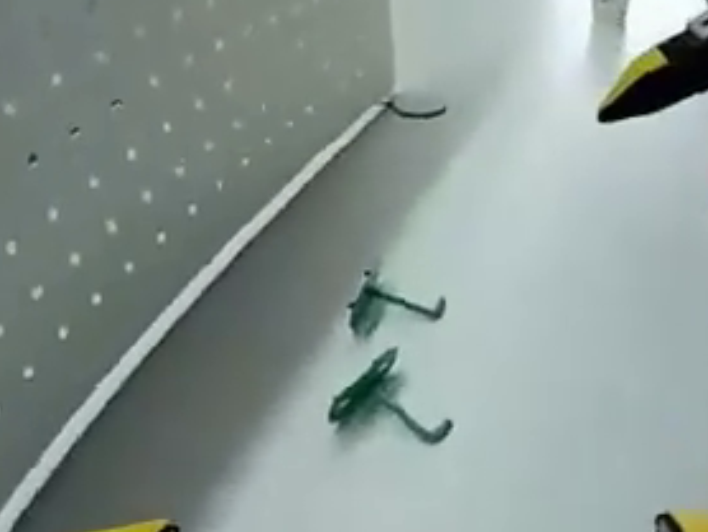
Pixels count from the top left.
Question: Measure the straight-line distance from point x=365, y=512 to point x=569, y=378. Report lengths in centimeters. Answer in a sentence.
Answer: My estimate is 11.3 centimetres.

Question: distance camera point x=189, y=154
Report lengths in centimeters. Tell me briefly.
Answer: Close to 28.2 centimetres.

Question: Estimate the distance between the camera and point x=660, y=395. Report lengths in centimeters. Answer in a sentence.
Answer: It's about 21.7 centimetres away.

